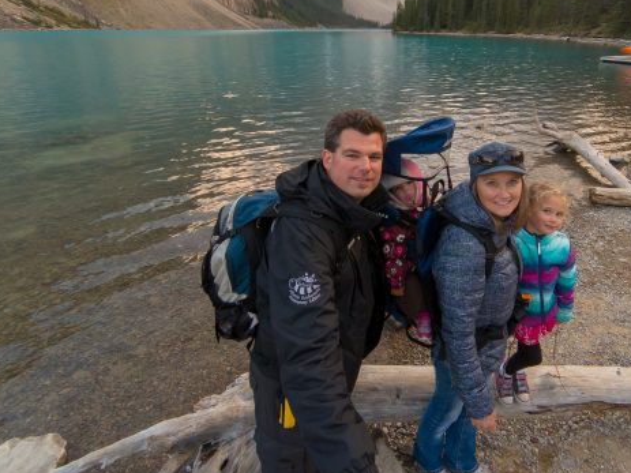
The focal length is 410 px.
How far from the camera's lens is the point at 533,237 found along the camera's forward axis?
12.2 ft

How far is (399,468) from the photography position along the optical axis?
4.10m

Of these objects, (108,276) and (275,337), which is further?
(108,276)

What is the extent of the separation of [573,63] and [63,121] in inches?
1863

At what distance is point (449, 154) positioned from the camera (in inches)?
632

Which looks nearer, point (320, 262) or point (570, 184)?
point (320, 262)

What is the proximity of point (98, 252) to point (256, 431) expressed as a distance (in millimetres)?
8156

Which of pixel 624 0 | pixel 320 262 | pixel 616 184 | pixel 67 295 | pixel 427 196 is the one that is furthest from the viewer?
pixel 624 0

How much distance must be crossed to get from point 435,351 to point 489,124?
64.4ft

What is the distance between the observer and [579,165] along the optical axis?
13.3 metres

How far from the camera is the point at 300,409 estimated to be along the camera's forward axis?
2617 millimetres

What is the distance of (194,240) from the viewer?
10489 millimetres

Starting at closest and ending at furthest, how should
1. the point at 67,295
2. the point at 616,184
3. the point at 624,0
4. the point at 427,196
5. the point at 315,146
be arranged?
the point at 427,196 → the point at 67,295 → the point at 616,184 → the point at 315,146 → the point at 624,0

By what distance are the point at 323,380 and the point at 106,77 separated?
4151 cm

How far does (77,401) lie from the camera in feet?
21.3

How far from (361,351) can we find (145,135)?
19310 mm

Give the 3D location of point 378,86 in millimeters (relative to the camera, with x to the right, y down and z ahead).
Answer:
(5389, -12639, 32136)

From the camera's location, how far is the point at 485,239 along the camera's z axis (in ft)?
9.45

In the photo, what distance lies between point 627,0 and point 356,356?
289 ft

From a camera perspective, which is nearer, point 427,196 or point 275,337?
point 275,337

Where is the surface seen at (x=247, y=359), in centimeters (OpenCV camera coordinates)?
(-92, 176, 678)

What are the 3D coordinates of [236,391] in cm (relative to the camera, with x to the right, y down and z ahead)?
(-78, 163, 499)

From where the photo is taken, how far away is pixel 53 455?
5.04 meters
